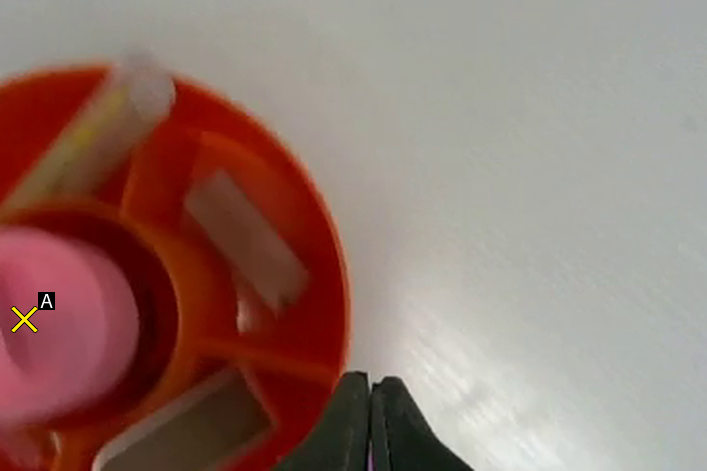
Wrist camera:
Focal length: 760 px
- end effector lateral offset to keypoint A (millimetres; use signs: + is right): -73
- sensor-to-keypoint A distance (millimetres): 160
